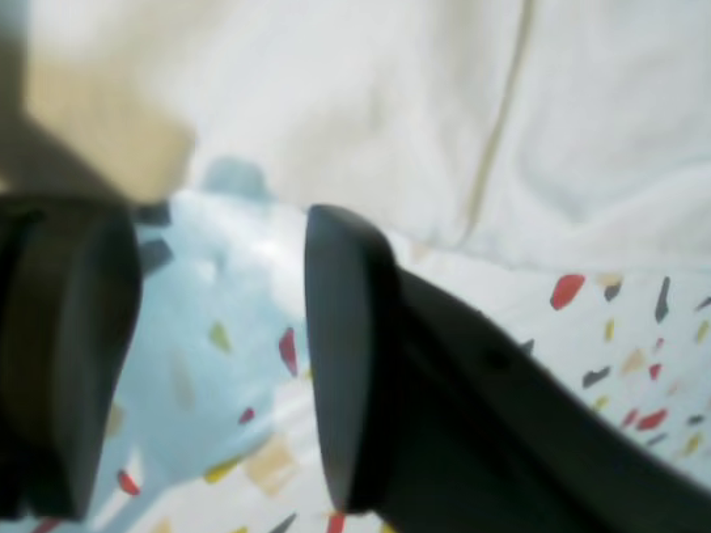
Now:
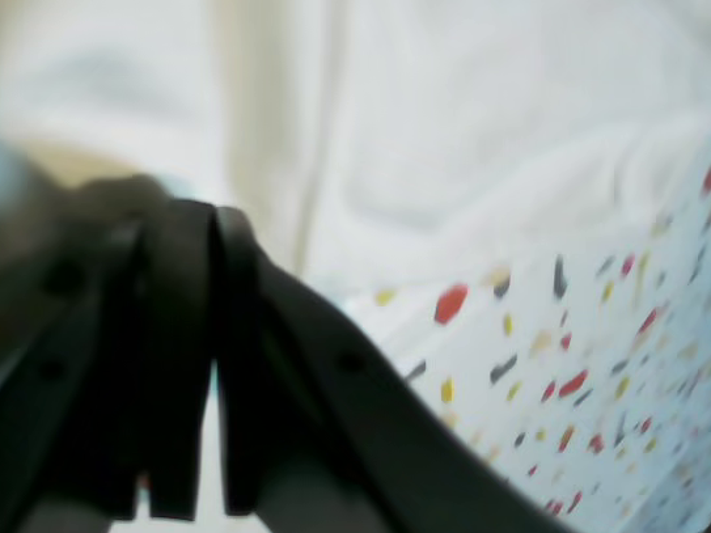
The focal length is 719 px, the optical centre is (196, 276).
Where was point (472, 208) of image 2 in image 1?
[607, 202]
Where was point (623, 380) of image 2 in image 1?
[696, 436]
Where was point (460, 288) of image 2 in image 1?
[577, 278]
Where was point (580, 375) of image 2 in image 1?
[660, 413]
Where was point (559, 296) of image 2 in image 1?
[659, 319]
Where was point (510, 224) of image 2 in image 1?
[634, 230]
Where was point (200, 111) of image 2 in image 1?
[425, 29]
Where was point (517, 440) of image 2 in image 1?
hidden
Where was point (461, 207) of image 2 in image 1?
[599, 197]
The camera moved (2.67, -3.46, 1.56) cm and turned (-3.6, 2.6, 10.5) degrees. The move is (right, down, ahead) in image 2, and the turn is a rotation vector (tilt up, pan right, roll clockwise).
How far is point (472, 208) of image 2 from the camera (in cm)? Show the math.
Match in image 1: (607, 202)
Lens distortion: small
Without the rotation = (607, 202) rotated by (3.6, -2.6, -10.5) degrees = (545, 88)
Shift in y = 88 - 208 = -120 px
Pixels from centre = 88 - 276 = -188 px
Depth = (focal length * move down - pixels from centre * move ahead) / shift = (719 * (-3.46) - (-188) * 1.56) / (-120) = (-2487.74 - (-293.28)) / (-120) = -2194.46 / (-120) = 18.3 cm
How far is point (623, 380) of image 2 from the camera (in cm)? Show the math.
Match in image 1: (696, 436)
Lens distortion: small
Without the rotation = (696, 436) rotated by (3.6, -2.6, -10.5) degrees = (661, 298)
Shift in y = 298 - 380 = -82 px
Pixels from centre = 298 - 276 = 22 px
Depth = (focal length * move down - pixels from centre * move ahead) / shift = (719 * (-3.46) - 22 * 1.56) / (-82) = (-2487.74 - 34.32) / (-82) = -2522.06 / (-82) = 30.8 cm
